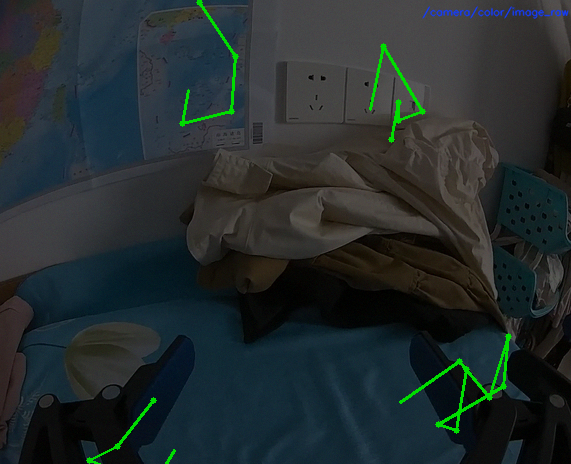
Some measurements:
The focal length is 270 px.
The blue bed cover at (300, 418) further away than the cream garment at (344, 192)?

no

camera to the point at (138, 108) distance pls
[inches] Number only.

8.9

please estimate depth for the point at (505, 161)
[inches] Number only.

18.9

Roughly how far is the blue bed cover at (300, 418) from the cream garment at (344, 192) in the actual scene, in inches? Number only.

8.1

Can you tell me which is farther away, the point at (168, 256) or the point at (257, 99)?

point at (168, 256)

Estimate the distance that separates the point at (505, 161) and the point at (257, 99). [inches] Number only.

24.2

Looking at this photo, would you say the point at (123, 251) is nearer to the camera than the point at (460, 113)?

yes

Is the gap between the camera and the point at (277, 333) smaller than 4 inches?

no

